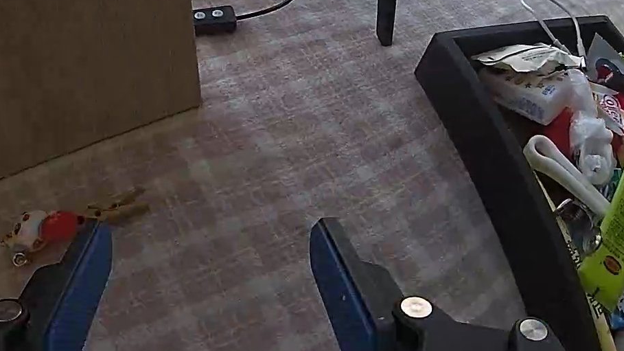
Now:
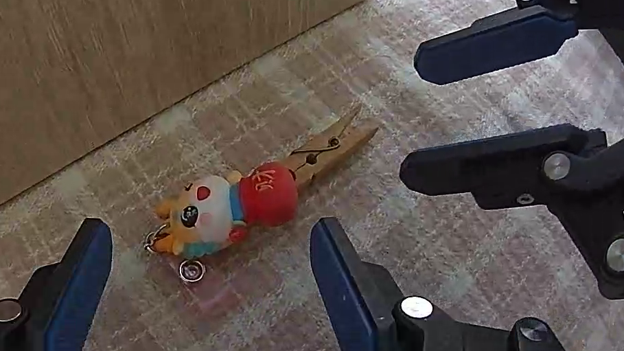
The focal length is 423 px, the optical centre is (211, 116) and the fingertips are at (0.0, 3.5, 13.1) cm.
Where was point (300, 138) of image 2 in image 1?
[100, 199]
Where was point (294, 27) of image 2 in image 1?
[130, 122]
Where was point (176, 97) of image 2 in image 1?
[39, 159]
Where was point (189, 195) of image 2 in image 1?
[21, 217]
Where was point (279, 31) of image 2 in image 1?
[111, 127]
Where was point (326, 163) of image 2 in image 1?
[106, 218]
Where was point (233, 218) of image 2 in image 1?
[37, 235]
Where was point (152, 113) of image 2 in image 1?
[25, 166]
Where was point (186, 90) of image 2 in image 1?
[45, 156]
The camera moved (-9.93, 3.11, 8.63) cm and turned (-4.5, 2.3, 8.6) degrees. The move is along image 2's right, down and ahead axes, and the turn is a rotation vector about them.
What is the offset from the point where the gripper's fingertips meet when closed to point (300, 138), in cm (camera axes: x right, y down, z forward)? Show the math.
Match in image 1: (100, 199)
Lens distortion: small
Corrected for the turn = (100, 199) rotated by (4.5, -2.3, -8.6) degrees = (95, 183)
Parallax in x = 95 - 300 = -205 px
Pixels from centre = 95 - 211 = -116 px
Depth = (focal length × move right - pixels from centre × move ahead) / parallax = (423 × (-9.93) - (-116) × 8.63) / (-205) = (-4200.39 - (-1001.08)) / (-205) = -3199.31 / (-205) = 15.6 cm
Right of the camera = (x - centre x) × depth / focal length = (300 - 211) × 15.6 / 423 = 3.3 cm
Down from the camera = (y - centre y) × depth / focal length = (138 - 116) × 15.6 / 423 = 0.8 cm
From the fingertips = (right, down, depth) - fingertips = (3.3, 0.8, 15.6) - (0.0, 3.5, 13.1) = (3.3, -2.7, 2.5) cm
If I closed now, would that point be between the fingertips? no
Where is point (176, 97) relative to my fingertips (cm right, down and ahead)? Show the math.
Match in image 1: (39, 159)
Lens distortion: too large to triangulate
Depth ≈ 15.6 cm
Right of the camera = (x - centre x) × depth / focal length = (176 - 211) × 15.6 / 423 = -1.3 cm
Down from the camera = (y - centre y) × depth / focal length = (97 - 116) × 15.6 / 423 = -0.7 cm
From the fingertips = (right, down, depth) - fingertips = (-1.3, -0.7, 15.6) - (0.0, 3.5, 13.1) = (-1.3, -4.2, 2.5) cm
If I closed now, would that point be between the fingertips? no
